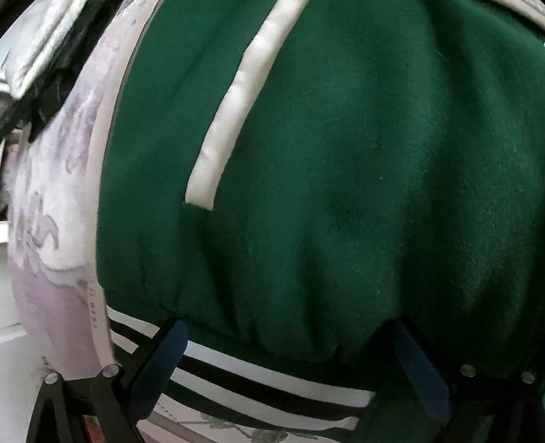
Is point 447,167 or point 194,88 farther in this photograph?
point 194,88

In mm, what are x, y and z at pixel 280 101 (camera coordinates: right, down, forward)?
(3, -56, 106)

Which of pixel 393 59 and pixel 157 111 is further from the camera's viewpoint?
pixel 157 111

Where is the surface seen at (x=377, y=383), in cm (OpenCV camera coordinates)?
(5.1, 7.9, 9.4)

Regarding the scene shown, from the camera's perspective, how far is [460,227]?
8.2cm

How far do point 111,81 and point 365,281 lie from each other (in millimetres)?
255

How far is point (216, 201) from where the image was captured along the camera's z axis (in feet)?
0.387

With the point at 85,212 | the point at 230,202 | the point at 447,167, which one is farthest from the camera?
the point at 85,212

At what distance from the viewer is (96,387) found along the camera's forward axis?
0.051 m

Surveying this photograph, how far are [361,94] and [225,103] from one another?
6.7 centimetres

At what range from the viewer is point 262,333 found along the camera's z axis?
11.2 cm

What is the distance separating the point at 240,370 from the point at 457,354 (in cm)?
11.5

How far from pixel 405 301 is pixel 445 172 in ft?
0.197

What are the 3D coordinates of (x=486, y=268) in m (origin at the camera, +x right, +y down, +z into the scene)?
(0.093, 0.018, 0.076)

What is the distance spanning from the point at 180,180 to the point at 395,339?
132 mm

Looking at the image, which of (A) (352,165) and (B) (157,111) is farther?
(B) (157,111)

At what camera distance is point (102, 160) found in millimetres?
161

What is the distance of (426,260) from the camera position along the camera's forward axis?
0.090m

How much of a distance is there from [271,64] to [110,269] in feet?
0.525

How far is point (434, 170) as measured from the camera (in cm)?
8.8

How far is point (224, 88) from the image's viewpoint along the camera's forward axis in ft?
0.381

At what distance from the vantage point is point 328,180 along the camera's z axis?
4.00 inches

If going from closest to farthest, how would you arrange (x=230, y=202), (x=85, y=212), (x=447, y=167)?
(x=447, y=167) < (x=230, y=202) < (x=85, y=212)
